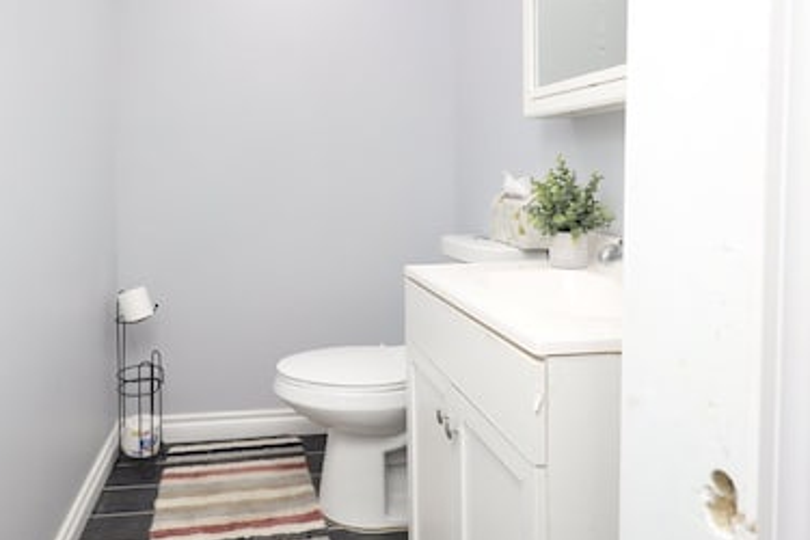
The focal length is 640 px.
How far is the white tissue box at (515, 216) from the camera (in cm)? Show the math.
Edge pixels: (519, 177), (519, 249)
Physical size: about 21.8 cm
Size in the image = 249 - 177 = 72 px
Depth = focal length * physical size / size in the image = 640 * 21.8 / 72 = 193.8 cm
